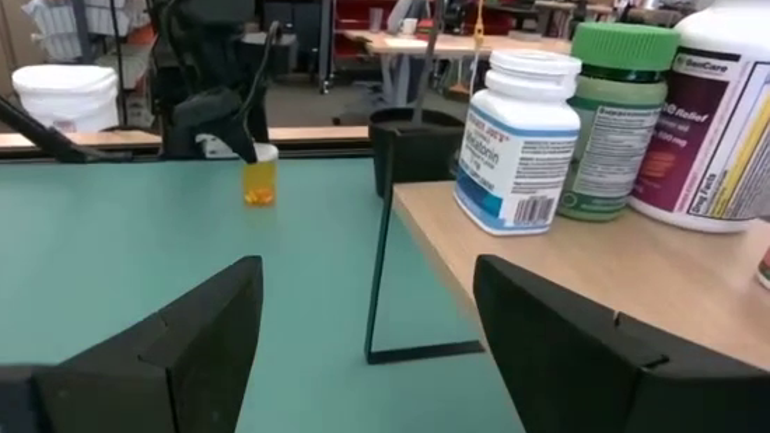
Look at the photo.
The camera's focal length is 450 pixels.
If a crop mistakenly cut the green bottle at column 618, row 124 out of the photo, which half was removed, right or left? right
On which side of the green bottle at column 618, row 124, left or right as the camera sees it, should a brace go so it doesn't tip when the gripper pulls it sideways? left
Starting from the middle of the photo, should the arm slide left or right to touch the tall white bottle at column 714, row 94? right
